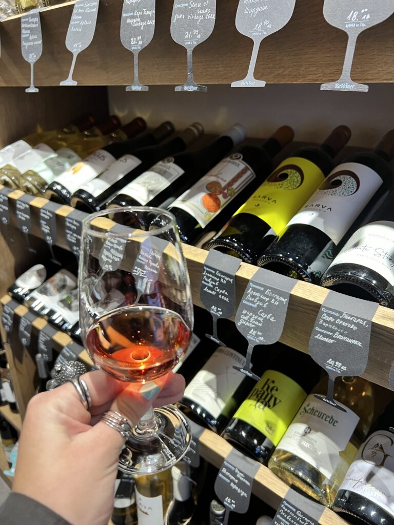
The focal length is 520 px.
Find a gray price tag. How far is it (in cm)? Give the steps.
Pixel: (341, 337)
Opposite edges: (330, 403), (349, 297)
Size in the image = sqrt((349 - 330)^2 + (403 - 297)^2) = 108 px
Real size ≈ 10.9 cm
Depth = focal length * real size / size in the image = 520 * 10.9 / 108 = 52.5 cm
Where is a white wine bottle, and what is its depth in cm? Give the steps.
Pixel: (324, 439)
Opposite edges: (296, 486), (362, 379)
Size in the image = sqrt((362 - 296)^2 + (486 - 379)^2) = 126 px
Real size ≈ 15.5 cm
Depth = focal length * real size / size in the image = 520 * 15.5 / 126 = 64.0 cm
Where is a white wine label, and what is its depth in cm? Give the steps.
Pixel: (340, 200)
Opposite edges: (287, 225), (372, 169)
Size in the image = sqrt((372 - 287)^2 + (225 - 169)^2) = 102 px
Real size ≈ 12.1 cm
Depth = focal length * real size / size in the image = 520 * 12.1 / 102 = 61.7 cm
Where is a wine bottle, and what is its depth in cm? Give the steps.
Pixel: (279, 198)
Opposite edges: (227, 249), (347, 128)
Size in the image = sqrt((347 - 227)^2 + (249 - 128)^2) = 170 px
Real size ≈ 22.4 cm
Depth = focal length * real size / size in the image = 520 * 22.4 / 170 = 68.5 cm
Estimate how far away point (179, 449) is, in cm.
67.1
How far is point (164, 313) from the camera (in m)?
0.585
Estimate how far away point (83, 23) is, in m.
0.662
